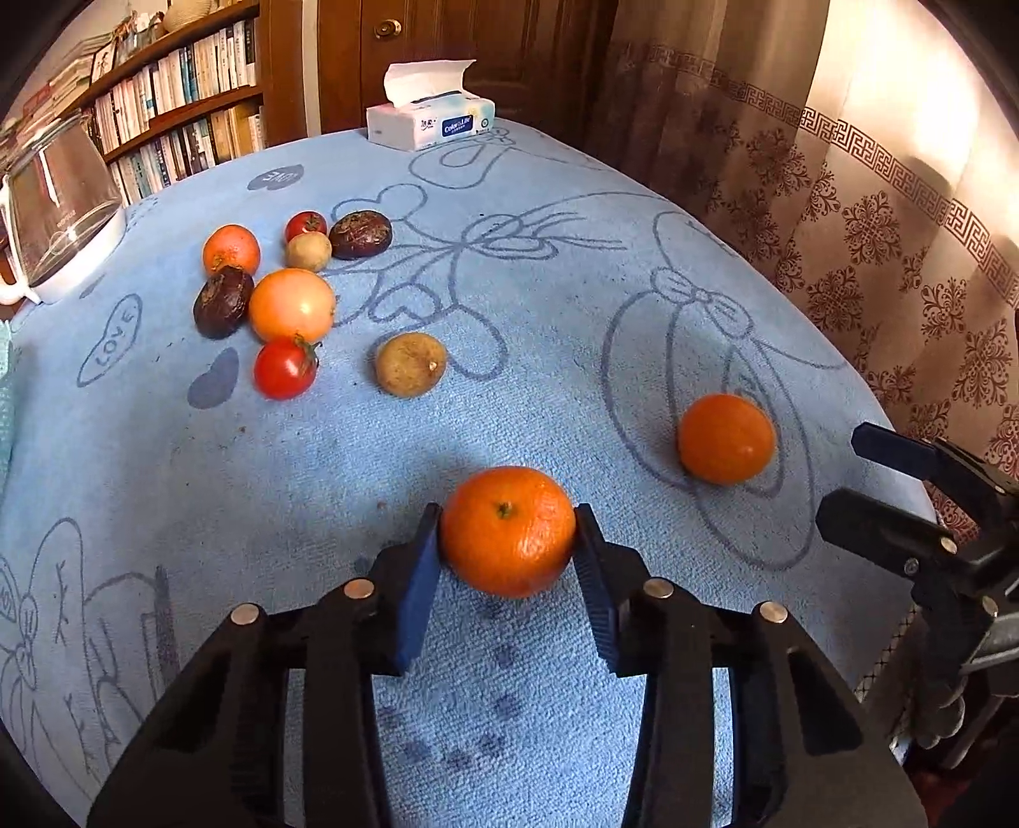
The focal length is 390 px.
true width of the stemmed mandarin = 38 mm
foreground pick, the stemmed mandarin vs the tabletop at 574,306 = the stemmed mandarin
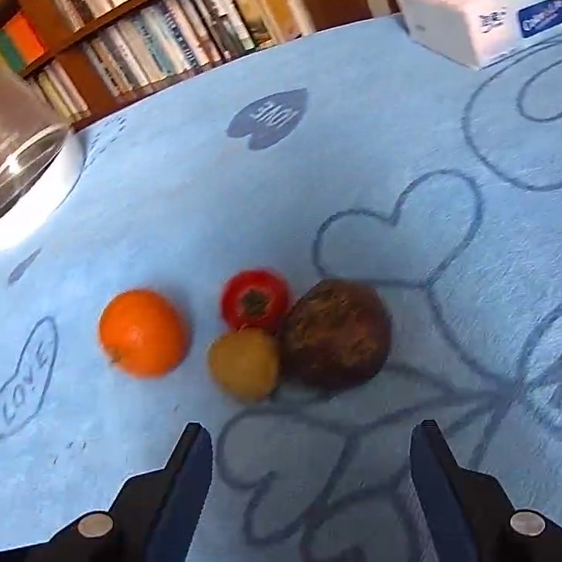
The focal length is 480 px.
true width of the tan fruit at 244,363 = 26 mm
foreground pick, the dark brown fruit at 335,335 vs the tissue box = the dark brown fruit
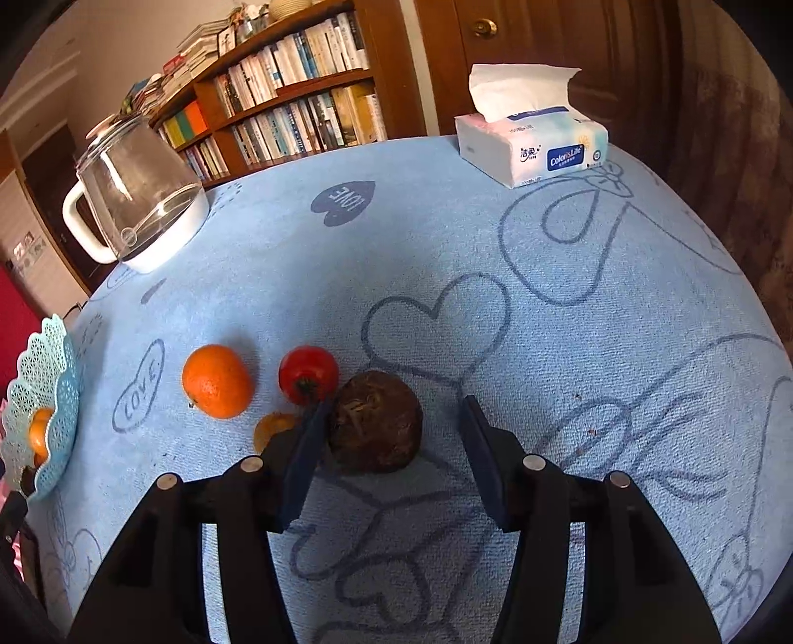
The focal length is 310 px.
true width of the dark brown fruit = 36 mm
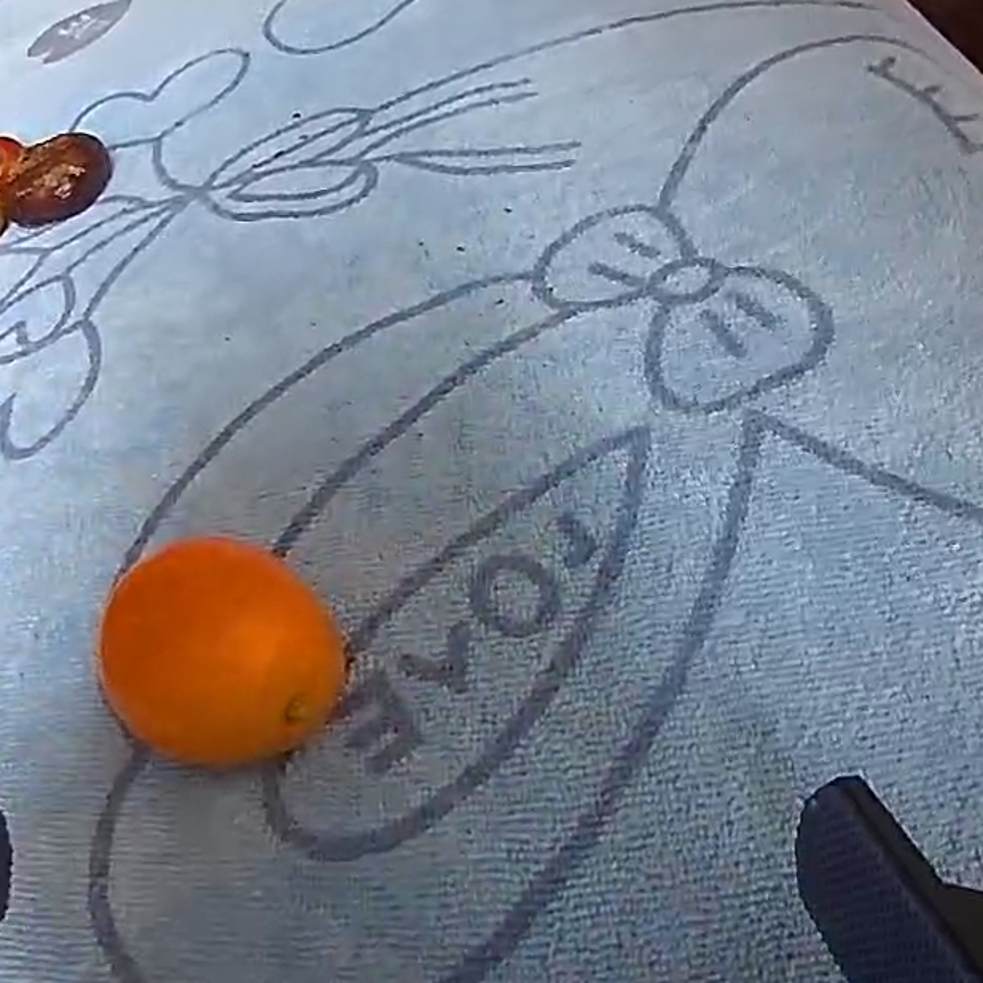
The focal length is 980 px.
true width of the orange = 41 mm
